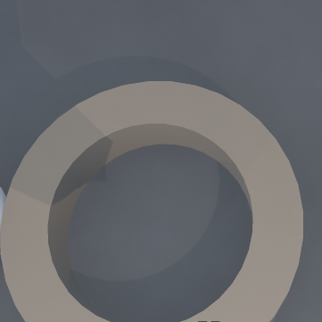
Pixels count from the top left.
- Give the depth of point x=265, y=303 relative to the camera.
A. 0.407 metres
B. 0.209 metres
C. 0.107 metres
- B
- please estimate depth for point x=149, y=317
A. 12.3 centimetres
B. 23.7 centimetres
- B
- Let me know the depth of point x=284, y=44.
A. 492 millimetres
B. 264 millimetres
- B
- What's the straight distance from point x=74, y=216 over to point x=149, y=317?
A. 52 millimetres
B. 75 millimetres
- A
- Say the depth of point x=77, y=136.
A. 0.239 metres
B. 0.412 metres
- A
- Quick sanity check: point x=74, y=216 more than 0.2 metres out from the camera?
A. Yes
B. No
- A
